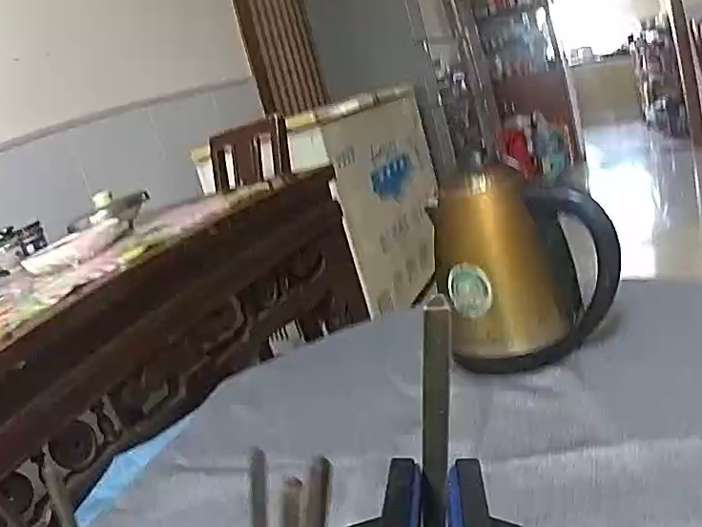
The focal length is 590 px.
the carved wooden sideboard at (132, 348) z distance from camera:
66.7 cm.
the gold kettle at (508, 280) - width:
19.6 cm.
depth at the gold kettle at (508, 280):
59.3 cm.
